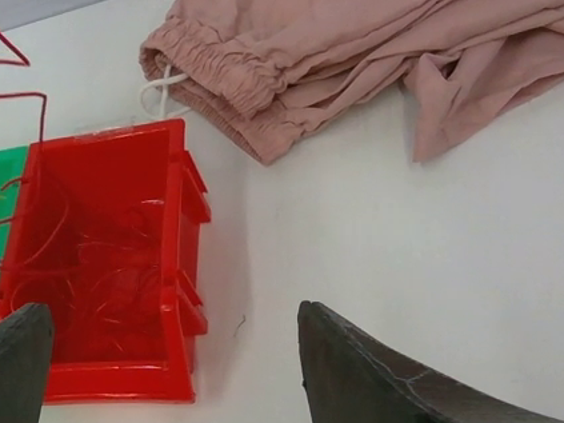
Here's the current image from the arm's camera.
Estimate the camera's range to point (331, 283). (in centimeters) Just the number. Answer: 39
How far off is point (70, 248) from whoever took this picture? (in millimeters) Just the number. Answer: 415
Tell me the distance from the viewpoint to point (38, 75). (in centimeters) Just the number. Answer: 57
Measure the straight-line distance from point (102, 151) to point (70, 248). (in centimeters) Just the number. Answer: 8
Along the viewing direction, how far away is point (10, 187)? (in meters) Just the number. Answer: 0.38
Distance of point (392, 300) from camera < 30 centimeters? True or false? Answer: False
